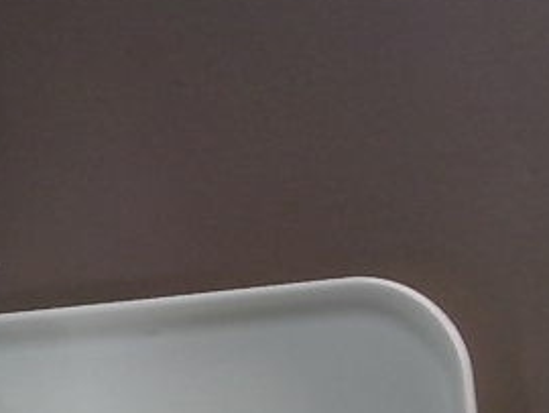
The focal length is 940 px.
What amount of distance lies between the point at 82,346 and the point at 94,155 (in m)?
0.073

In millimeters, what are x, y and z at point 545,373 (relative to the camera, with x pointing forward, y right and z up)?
(327, 90, -56)

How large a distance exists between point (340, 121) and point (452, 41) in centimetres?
4.7

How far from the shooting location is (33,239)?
359 millimetres

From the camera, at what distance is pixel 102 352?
1.142 feet

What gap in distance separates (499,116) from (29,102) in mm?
176

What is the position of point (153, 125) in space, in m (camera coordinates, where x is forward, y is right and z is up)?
(0.356, -0.046, 0.031)

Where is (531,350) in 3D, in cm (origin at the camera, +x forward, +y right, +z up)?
(32.8, 8.5, -4.8)

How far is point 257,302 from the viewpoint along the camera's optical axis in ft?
1.113

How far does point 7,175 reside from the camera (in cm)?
36.3

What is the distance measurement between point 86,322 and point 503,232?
6.02 inches

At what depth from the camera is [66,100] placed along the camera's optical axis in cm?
36.2

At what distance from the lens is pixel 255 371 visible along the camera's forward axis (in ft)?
1.111

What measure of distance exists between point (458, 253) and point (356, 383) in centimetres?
5.7

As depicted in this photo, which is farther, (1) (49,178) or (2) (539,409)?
(1) (49,178)

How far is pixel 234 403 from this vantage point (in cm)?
33.9

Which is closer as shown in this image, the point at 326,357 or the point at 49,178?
the point at 326,357

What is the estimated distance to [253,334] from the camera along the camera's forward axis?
34.0cm

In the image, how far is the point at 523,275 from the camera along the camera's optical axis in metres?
0.331

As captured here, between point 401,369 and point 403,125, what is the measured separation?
0.280 feet
